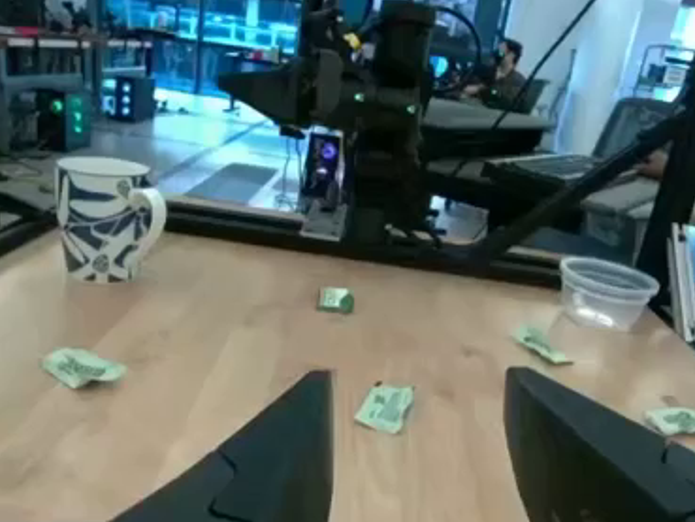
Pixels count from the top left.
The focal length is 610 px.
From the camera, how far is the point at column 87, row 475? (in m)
Approximately 0.333 meters.
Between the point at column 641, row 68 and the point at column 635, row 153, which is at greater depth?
The point at column 641, row 68.
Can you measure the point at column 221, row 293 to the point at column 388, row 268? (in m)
Approximately 0.237 meters.
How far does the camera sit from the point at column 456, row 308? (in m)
Approximately 0.663 meters.
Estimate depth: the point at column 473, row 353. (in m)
Approximately 0.556 meters.
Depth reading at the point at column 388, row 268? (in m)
Approximately 0.763 meters.
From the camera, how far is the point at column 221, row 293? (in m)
Approximately 0.607 meters.
